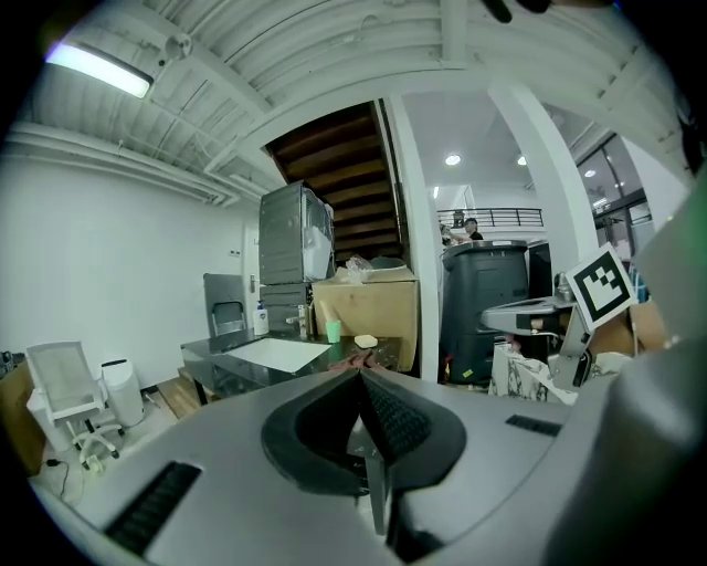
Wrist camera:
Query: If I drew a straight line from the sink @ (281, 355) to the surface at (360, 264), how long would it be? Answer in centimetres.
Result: 61.9 cm
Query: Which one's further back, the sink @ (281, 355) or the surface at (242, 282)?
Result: The surface at (242, 282)
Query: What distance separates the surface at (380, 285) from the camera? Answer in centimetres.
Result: 74.3 cm
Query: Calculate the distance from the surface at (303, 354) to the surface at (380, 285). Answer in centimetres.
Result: 44.0 cm
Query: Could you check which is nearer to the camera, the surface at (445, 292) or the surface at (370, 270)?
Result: The surface at (370, 270)
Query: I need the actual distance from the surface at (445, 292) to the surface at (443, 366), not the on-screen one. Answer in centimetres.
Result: 53.4 cm
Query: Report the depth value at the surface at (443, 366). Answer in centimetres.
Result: 103.9 cm
